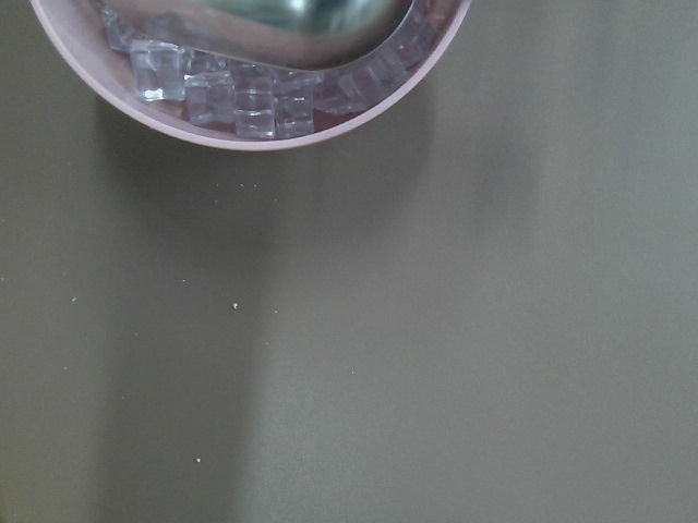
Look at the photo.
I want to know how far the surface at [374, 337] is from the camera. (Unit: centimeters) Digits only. 31.1
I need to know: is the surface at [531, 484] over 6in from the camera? Yes.
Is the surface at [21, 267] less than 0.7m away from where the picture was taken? Yes.
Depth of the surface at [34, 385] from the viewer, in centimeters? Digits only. 30.8
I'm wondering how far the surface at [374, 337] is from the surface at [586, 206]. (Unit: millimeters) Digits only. 154
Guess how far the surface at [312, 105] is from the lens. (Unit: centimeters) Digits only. 25.8
